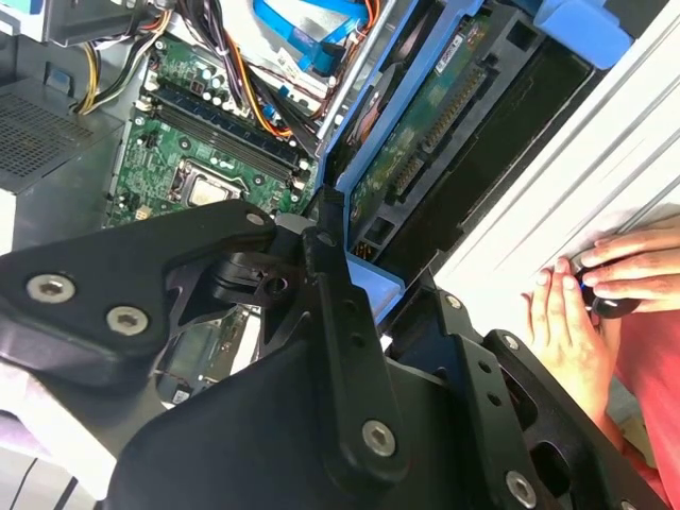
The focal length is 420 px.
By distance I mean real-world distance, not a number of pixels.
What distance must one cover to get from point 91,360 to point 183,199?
1.284 ft

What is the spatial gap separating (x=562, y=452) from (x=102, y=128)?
1.372ft

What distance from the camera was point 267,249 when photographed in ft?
0.38

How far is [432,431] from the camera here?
82 millimetres

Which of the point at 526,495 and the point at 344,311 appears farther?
the point at 344,311

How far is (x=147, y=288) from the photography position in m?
0.08

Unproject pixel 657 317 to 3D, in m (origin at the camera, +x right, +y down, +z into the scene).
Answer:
(0.438, 0.090, 0.571)

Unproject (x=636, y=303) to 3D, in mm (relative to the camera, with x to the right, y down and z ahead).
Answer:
(310, 53, 431)

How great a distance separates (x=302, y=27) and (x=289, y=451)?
364mm

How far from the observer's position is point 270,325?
0.361 ft

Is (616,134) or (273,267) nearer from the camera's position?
(273,267)

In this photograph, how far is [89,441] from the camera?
63 millimetres

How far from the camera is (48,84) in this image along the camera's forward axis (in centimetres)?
38.3

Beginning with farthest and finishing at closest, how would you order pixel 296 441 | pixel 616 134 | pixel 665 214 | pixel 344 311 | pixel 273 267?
pixel 665 214, pixel 616 134, pixel 273 267, pixel 344 311, pixel 296 441

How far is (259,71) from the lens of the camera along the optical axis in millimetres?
323

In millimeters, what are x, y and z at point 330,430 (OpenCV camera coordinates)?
(-1, 28, 67)

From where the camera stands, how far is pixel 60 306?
0.07 m

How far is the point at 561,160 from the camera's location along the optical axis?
405 millimetres

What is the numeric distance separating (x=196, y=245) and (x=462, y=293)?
45.1cm

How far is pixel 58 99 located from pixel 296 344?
412mm

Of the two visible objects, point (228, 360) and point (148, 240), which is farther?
point (228, 360)

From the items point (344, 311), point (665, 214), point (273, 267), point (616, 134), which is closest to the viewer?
point (344, 311)

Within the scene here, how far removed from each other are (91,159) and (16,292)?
0.36 m
